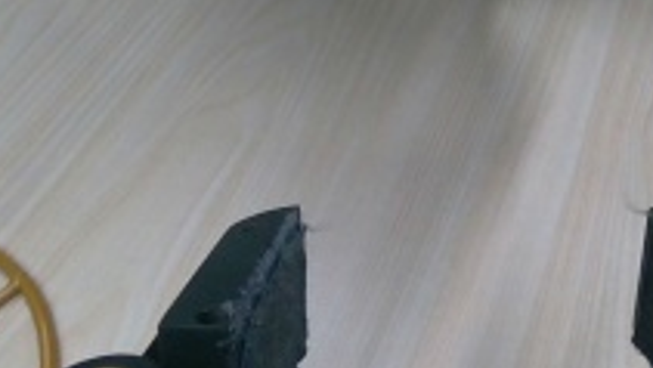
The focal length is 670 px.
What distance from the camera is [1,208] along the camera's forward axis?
266 millimetres

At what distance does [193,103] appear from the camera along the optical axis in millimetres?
282

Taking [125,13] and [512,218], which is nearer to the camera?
[512,218]

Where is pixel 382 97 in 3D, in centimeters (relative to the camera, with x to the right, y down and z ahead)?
(2.3, -3.4, 26.5)

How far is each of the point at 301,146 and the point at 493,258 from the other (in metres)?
0.086

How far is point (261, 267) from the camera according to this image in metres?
0.086

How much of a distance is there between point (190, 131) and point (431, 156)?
0.315 feet

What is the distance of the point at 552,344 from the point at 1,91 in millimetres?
249

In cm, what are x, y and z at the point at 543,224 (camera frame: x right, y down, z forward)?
(7.3, 1.3, 21.8)

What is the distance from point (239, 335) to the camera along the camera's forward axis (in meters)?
0.074

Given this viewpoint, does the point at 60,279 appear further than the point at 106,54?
No

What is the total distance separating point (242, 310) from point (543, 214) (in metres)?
0.165

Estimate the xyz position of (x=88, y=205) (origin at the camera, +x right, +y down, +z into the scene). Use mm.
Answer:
(-86, 8, 259)

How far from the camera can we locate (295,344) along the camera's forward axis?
99mm

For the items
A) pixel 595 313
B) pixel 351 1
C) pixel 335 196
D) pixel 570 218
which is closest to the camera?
pixel 595 313

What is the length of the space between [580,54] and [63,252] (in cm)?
20.8

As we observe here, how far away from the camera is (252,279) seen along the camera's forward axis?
8.3 centimetres

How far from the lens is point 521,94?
254mm

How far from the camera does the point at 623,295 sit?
197mm

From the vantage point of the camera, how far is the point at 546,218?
8.62 inches

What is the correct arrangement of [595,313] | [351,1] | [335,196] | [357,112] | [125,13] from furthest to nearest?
[125,13] > [351,1] > [357,112] > [335,196] > [595,313]

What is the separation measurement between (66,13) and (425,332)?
0.233 m
